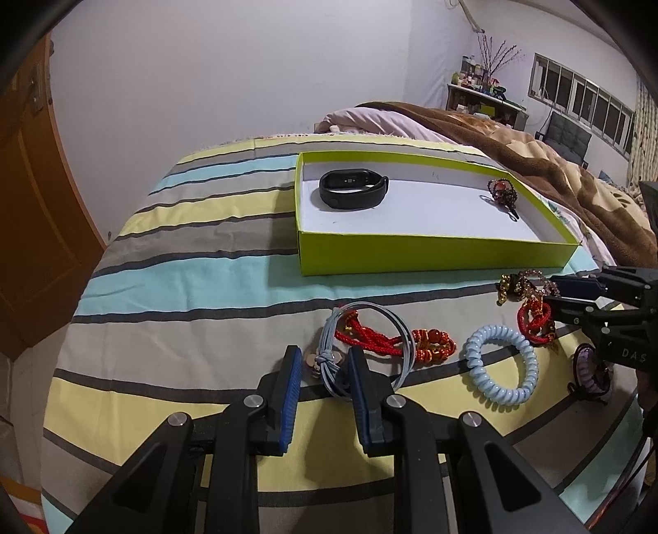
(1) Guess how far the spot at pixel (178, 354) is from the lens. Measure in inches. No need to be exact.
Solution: 5 inches.
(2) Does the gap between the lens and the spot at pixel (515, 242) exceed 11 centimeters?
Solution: Yep.
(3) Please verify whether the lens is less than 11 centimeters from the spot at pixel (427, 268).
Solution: Nope.
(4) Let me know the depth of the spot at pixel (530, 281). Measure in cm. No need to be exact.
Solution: 17 centimeters.
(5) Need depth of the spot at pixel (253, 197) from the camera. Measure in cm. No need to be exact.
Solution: 23 centimeters.
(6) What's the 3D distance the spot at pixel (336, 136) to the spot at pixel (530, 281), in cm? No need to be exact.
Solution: 36 centimeters.
